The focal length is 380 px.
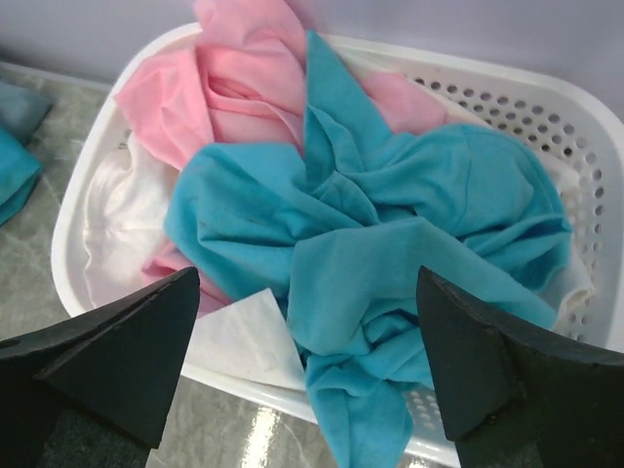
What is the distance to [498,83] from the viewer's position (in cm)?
25.1

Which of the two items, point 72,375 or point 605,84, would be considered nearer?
point 72,375

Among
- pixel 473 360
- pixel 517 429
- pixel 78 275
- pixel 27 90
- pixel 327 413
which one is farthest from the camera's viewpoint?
pixel 27 90

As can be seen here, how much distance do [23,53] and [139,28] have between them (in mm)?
215

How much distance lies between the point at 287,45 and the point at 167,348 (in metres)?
0.203

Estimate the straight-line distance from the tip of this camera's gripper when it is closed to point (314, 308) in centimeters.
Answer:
5.8

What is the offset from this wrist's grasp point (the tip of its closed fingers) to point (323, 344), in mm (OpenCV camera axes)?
(7, 42, 58)

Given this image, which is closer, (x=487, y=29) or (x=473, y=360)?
(x=473, y=360)

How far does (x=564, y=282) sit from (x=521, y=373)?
20.3cm

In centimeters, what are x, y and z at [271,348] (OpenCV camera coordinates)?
(-2.8, 6.6, 21.9)

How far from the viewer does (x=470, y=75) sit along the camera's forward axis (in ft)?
0.833

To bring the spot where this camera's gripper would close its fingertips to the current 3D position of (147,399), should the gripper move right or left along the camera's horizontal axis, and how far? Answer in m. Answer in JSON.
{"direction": "left", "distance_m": 0.043}

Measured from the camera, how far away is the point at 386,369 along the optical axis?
8.35 inches

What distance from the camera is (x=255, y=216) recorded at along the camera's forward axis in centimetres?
23.8

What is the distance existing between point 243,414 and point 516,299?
0.731 ft

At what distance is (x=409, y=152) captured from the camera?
0.218 meters

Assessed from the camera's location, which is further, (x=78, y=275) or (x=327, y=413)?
(x=78, y=275)

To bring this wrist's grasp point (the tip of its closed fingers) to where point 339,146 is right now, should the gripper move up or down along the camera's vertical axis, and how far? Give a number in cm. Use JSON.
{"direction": "up", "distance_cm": 7.1}

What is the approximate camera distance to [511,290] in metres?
0.188

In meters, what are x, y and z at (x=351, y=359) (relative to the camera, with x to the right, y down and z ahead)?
(0.018, 0.073, 0.220)

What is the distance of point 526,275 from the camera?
25.7 cm

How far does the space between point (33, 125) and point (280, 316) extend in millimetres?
337

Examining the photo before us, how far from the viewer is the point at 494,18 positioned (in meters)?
0.217

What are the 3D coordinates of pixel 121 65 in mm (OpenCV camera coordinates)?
(-203, -170, 388)

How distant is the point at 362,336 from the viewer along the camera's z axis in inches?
8.32

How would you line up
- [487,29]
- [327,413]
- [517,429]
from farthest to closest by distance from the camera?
1. [487,29]
2. [327,413]
3. [517,429]

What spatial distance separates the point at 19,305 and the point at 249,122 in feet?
0.916
